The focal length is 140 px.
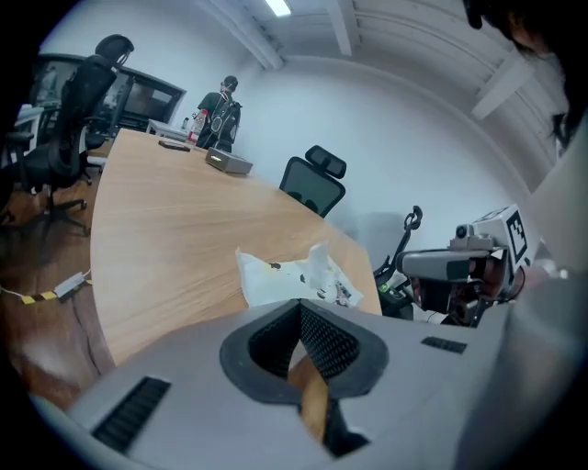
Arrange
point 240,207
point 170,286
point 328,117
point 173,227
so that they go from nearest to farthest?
1. point 170,286
2. point 173,227
3. point 240,207
4. point 328,117

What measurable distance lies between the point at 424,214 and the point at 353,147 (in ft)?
3.437

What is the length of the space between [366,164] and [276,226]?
1.449 m

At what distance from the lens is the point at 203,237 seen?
0.552 ft

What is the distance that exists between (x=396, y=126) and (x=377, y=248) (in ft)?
4.530

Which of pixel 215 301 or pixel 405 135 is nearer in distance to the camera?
pixel 215 301

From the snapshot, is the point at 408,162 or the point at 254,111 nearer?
the point at 408,162

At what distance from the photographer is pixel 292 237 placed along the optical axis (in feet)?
1.083

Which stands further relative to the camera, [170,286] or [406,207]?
[406,207]

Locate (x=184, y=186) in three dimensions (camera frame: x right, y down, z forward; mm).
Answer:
(-242, -102, 245)

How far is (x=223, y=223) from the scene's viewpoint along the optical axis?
0.223m

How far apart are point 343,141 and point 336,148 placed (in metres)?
0.105

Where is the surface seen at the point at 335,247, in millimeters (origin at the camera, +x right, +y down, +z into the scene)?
(129, 45, 438)

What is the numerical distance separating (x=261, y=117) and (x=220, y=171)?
1867 mm

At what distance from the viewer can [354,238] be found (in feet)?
4.812

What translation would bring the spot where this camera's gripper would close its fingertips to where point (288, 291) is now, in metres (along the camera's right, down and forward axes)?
(-0.015, 0.008, 0.029)

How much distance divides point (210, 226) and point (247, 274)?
12.2 cm

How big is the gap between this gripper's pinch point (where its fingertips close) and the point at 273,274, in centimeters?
4.3

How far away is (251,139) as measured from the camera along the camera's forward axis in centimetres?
177.3

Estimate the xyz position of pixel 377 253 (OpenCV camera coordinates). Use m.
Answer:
(0.889, 0.224, 1.391)

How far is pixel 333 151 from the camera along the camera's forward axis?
141.2 cm

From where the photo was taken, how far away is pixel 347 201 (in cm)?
144.3

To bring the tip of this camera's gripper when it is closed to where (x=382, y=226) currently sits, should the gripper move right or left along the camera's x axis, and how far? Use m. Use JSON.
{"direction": "right", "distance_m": 0.913}

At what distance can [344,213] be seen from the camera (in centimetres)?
147.4

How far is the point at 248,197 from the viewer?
0.404 metres

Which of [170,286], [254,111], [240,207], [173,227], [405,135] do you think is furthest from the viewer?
[254,111]
